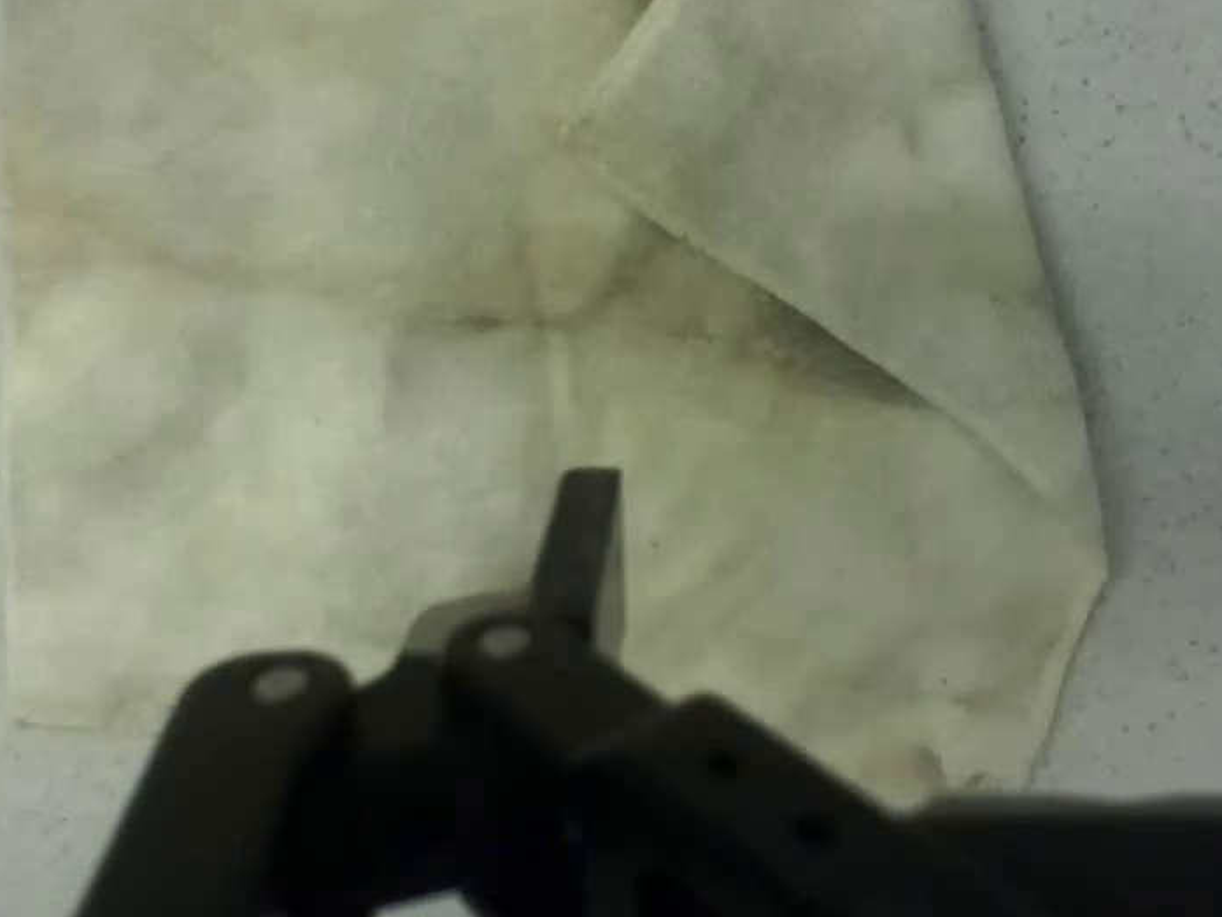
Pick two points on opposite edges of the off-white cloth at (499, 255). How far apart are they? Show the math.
Real size ~ 24.0 cm
Edge pixels: (9, 255), (1037, 255)
Size in pixels = 1037 - 9 = 1028 px
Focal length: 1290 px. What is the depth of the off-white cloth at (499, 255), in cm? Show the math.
Depth = focal length * real size / size in pixels = 1290 * 24.0 / 1028 = 30.1 cm
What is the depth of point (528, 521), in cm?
32.9
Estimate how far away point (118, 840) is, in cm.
9.1
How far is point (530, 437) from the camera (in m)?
0.32
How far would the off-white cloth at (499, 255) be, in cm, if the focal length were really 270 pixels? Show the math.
Depth = focal length * real size / size in pixels = 270 * 24.0 / 1028 = 6.3 cm
